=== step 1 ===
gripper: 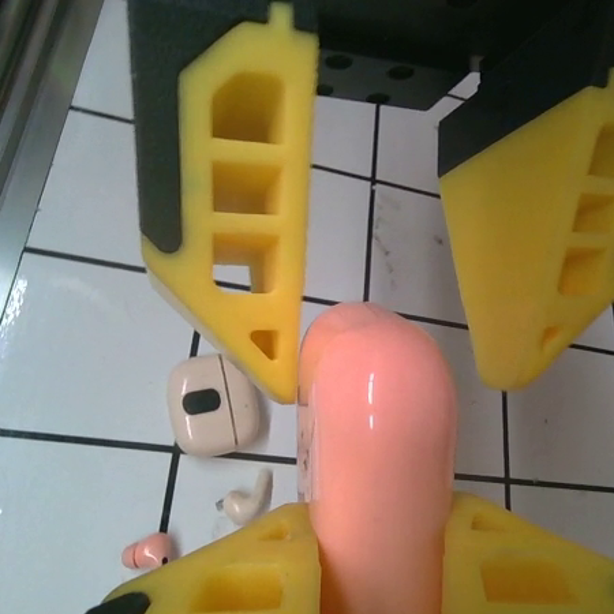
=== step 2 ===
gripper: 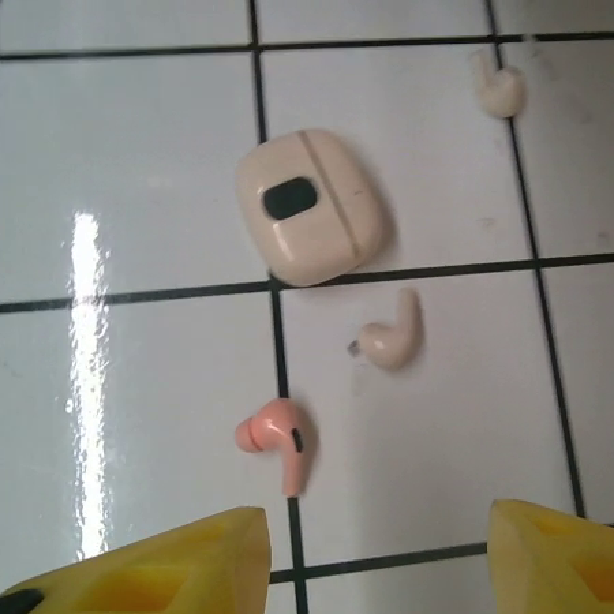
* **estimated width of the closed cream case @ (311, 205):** 1.8 in
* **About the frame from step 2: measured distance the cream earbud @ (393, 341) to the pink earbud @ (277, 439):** 2.1 in
